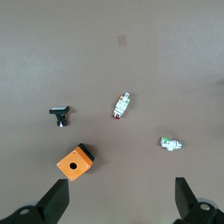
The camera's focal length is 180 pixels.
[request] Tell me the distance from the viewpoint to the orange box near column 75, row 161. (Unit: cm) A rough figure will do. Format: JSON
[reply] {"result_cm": 53}
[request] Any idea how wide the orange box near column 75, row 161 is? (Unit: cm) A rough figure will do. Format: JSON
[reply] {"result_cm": 10}
